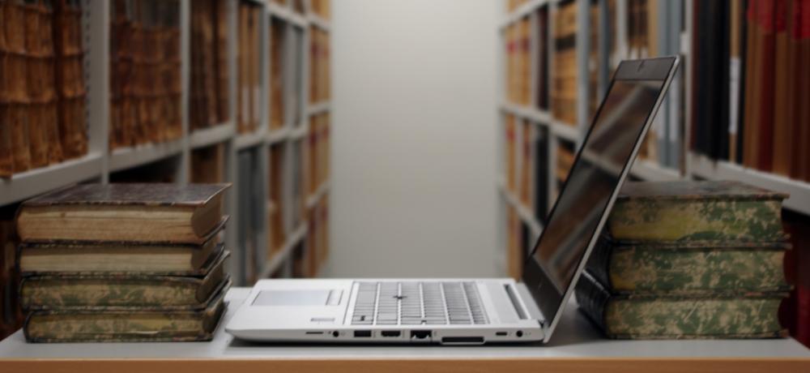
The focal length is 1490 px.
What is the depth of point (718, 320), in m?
1.05
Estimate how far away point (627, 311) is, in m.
1.05
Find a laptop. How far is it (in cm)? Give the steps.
Position in the image: (478, 297)
Opposite edges: (245, 339), (675, 66)
Size in the image = √((675 − 245)² + (339 − 66)²) = 509 px
True size ≈ 37.0 cm
Depth = focal length × true size / size in the image = 1490 × 37.0 / 509 = 108.3 cm
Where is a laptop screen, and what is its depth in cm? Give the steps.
Position in the image: (591, 186)
Opposite edges: (538, 305), (650, 64)
Size in the image = √((650 − 538)² + (305 − 64)²) = 266 px
True size ≈ 19.6 cm
Depth = focal length × true size / size in the image = 1490 × 19.6 / 266 = 109.8 cm
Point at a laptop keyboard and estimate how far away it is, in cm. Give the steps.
Position in the image: (418, 304)
Opposite edges: (355, 304), (483, 304)
Size in the image = 483 − 355 = 128 px
True size ≈ 9.5 cm
Depth = focal length × true size / size in the image = 1490 × 9.5 / 128 = 110.6 cm
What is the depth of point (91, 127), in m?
1.43
